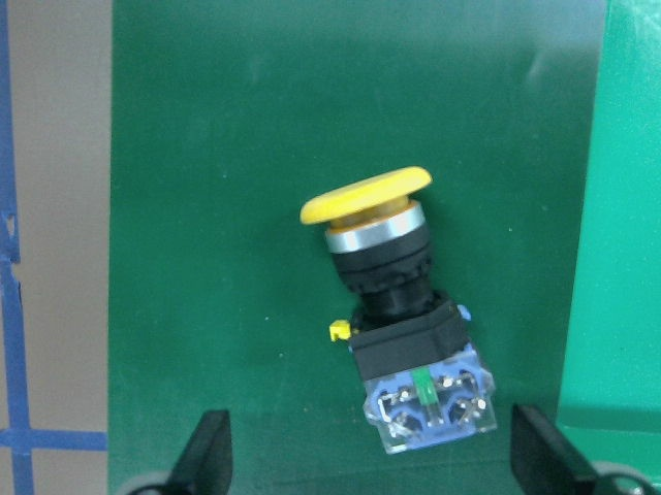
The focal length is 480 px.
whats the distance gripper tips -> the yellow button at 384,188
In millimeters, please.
78mm from the fingertips.

